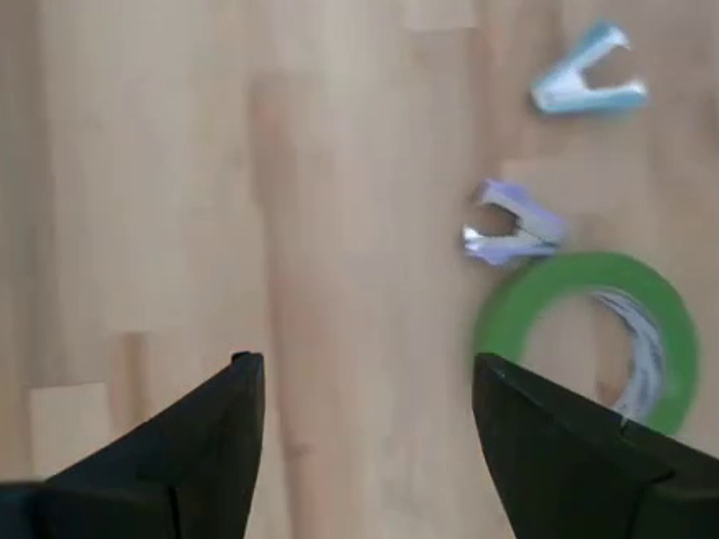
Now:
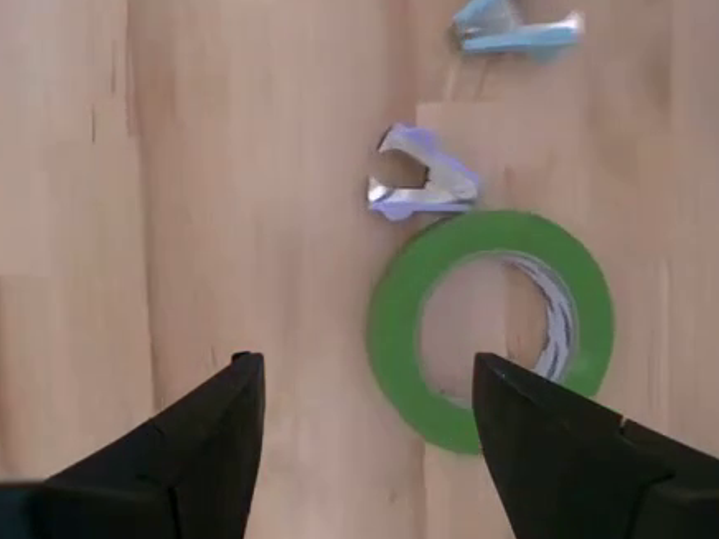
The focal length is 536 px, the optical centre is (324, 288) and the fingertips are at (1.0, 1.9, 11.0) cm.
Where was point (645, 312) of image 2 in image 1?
out of view
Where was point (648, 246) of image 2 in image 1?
[718, 277]
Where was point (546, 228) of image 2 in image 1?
[630, 264]
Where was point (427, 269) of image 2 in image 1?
[526, 307]
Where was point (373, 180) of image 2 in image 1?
[469, 230]
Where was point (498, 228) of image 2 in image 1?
[587, 267]
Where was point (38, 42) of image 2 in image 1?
[175, 128]
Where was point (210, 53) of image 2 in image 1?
[321, 128]
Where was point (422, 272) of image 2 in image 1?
[522, 310]
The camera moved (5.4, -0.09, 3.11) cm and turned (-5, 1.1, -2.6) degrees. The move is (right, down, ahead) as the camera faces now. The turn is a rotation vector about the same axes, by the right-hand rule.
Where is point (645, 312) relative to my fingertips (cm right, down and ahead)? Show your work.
Same point in image 1: out of view, so can't triangulate
Depth ≈ 29.1 cm
Right of the camera ≈ 17.7 cm
Down from the camera ≈ 1.3 cm
Offset = (right, down, depth) - fingertips = (17.7, 1.3, 29.1) - (1.0, 1.9, 11.0) = (16.7, -0.6, 18.1) cm
Would closing now pinch that exact spot? no
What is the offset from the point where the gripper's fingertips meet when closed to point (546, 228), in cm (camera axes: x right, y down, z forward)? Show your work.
Same point in image 1: (630, 264)
Lens distortion: small
Corrected for the turn = (630, 264) rotated by (5, -1.1, 2.6) degrees = (620, 231)
Disparity in x = 620 - 546 = 74 px
Pixels from centre = 620 - 324 = 296 px
Depth = (focal length × move right - pixels from centre × move ahead) / disparity = (536 × 5.4 - 296 × 3.11) / 74 = (2894.4 - 920.56) / 74 = 1973.84 / 74 = 26.7 cm
Right of the camera = (x - centre x) × depth / focal length = (546 - 324) × 26.7 / 536 = 11.1 cm
Down from the camera = (y - centre y) × depth / focal length = (228 - 288) × 26.7 / 536 = -3.0 cm
Offset = (right, down, depth) - fingertips = (11.1, -3.0, 26.7) - (1.0, 1.9, 11.0) = (10.1, -4.9, 15.7) cm
Would closing now pinch that exact spot? no
